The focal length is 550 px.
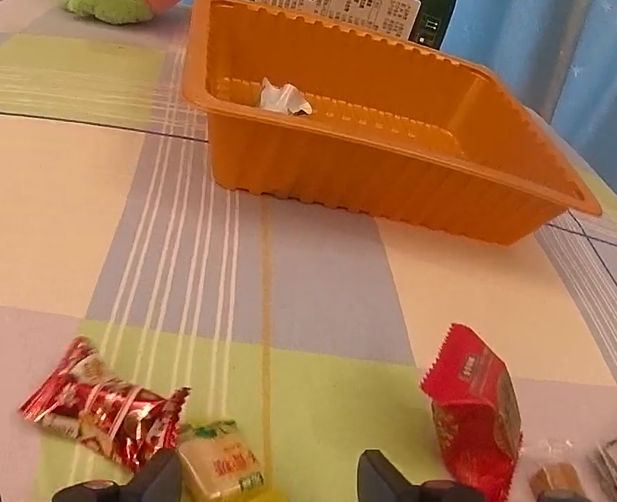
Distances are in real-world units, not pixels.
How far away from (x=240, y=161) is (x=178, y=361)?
0.13 meters

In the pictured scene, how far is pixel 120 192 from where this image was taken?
0.28 metres

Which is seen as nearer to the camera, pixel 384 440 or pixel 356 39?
pixel 384 440

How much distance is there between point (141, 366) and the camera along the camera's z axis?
196mm

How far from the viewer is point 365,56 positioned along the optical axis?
1.452 feet

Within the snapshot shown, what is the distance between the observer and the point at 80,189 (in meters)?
0.27

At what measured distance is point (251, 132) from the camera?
0.900ft

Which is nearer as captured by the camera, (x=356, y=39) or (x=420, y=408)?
(x=420, y=408)

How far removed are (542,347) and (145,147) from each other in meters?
0.27

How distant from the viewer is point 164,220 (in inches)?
10.71

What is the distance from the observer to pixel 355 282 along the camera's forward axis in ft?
0.92

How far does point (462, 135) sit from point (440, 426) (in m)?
0.34

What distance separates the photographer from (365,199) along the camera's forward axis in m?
0.32

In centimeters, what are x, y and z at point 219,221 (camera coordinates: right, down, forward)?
(-4.7, -1.6, 28.7)

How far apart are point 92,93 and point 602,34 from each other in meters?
0.78

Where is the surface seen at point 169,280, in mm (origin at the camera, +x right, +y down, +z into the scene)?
(-62, 13, 239)

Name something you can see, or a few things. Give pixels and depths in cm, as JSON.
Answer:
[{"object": "yellow candy", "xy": [232, 469], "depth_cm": 16.0}]

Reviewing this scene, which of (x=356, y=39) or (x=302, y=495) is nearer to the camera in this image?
(x=302, y=495)
